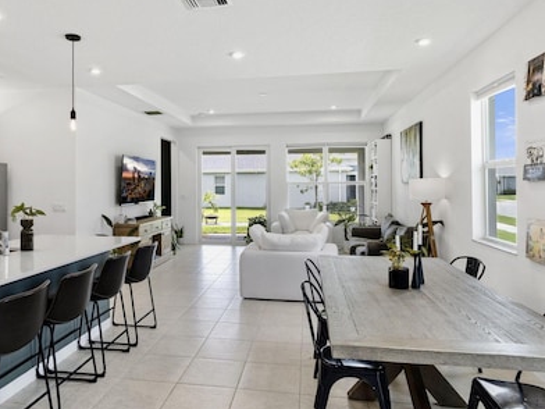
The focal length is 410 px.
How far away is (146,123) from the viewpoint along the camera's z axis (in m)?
8.05

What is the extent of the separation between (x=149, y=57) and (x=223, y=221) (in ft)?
20.5

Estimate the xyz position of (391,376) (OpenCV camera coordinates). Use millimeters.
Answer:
(748, 1101, 2828)

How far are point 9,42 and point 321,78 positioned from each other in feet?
13.3

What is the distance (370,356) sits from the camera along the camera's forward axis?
1831mm

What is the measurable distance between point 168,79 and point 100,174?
2.12 meters

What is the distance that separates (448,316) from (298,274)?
3.01 meters

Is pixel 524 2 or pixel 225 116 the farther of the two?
pixel 225 116

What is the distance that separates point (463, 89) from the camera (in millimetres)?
4564

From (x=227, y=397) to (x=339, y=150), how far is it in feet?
25.0

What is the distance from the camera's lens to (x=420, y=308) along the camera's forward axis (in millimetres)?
2404

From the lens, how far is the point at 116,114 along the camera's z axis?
6.71 meters

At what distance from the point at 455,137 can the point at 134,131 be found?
5.37 metres

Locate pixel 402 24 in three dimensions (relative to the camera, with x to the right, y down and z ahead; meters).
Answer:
(1.07, -1.51, 3.51)

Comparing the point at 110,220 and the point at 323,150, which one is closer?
the point at 110,220

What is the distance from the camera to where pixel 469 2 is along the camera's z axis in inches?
123

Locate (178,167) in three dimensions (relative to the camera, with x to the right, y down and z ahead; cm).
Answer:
(-234, -91, 992)

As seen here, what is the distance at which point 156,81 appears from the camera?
16.9ft

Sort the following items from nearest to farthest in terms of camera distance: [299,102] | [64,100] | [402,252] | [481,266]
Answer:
[402,252] < [481,266] < [64,100] < [299,102]

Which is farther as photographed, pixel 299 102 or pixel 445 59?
pixel 299 102

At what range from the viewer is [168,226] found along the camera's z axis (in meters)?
8.13

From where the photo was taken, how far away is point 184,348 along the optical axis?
12.0ft

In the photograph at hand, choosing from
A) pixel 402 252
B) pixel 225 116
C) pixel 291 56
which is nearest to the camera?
pixel 402 252
